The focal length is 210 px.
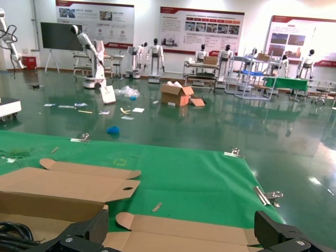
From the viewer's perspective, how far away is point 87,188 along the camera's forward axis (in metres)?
0.47

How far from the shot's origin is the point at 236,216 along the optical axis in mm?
477

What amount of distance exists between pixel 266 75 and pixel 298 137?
265.5 centimetres

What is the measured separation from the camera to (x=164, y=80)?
657.8 centimetres

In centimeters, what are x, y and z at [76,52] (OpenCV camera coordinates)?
(-286.3, -232.3, 630.6)

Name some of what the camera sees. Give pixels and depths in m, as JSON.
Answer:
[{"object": "flat lid", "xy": [210, 233], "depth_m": 0.422}]

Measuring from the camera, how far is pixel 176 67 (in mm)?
6577

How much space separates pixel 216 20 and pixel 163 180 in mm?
6463

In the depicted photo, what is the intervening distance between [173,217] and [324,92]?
7.28m

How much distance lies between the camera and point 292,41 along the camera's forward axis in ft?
19.31

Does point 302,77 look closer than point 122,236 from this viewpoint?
No

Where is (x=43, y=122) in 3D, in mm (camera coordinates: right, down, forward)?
(-1789, -69, 2915)

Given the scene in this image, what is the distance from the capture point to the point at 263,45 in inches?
238.35

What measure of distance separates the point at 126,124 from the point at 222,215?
2.82m

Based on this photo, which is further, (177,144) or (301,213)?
(177,144)

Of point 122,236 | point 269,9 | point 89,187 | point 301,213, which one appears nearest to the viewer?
point 122,236

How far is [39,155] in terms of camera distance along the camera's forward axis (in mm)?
661

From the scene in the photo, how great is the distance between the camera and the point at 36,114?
3189 millimetres
